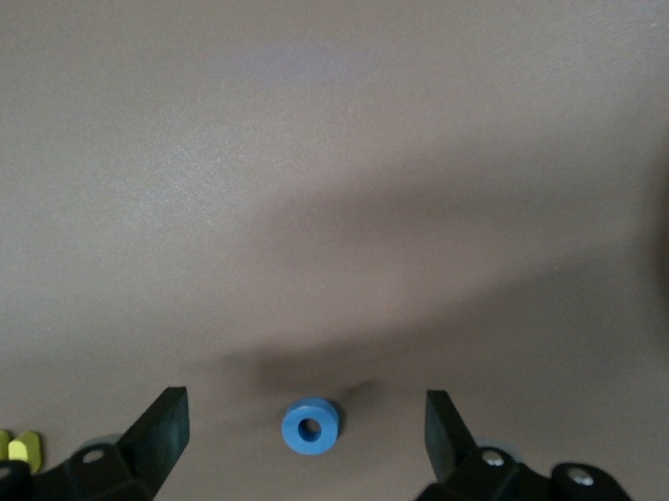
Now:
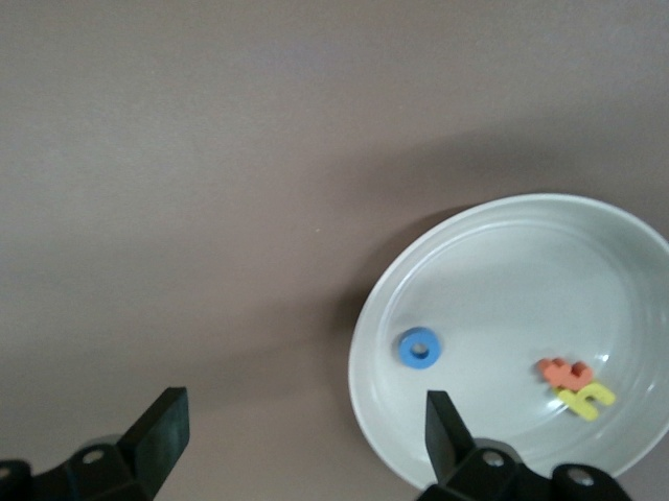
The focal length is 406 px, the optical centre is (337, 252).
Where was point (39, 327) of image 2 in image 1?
[219, 229]
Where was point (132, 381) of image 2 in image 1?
[355, 303]
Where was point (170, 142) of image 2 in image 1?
out of view
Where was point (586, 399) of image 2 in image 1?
out of view
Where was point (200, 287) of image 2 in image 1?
[464, 138]
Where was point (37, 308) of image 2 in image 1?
[217, 199]
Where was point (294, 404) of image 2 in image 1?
[603, 317]
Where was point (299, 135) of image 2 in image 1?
out of view
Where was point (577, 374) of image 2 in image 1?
out of view
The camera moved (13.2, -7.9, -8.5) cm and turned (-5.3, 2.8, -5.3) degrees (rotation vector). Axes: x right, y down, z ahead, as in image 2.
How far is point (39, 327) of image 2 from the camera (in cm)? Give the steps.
Same point in image 1: (219, 229)
Lens distortion: small
Corrected for the turn = (219, 229) rotated by (5.3, -2.8, 5.3) degrees = (200, 178)
Shift in x = 200 - 39 = 161 px
Pixels from centre = 200 - 337 = -137 px
Depth = (focal length * move right - pixels from centre * move ahead) / shift = (406 * 13.2 - (-137) * (-8.5)) / 161 = (5359.2 - 1164.5) / 161 = 4194.7 / 161 = 26.1 cm
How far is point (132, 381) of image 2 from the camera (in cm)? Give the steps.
Same point in image 1: (355, 303)
Lens distortion: small
Corrected for the turn = (355, 303) rotated by (5.3, -2.8, 5.3) degrees = (332, 266)
Shift in x = 332 - 132 = 200 px
Pixels from centre = 332 - 337 = -5 px
Depth = (focal length * move right - pixels from centre * move ahead) / shift = (406 * 13.2 - (-5) * (-8.5)) / 200 = (5359.2 - 42.5) / 200 = 5316.7 / 200 = 26.6 cm
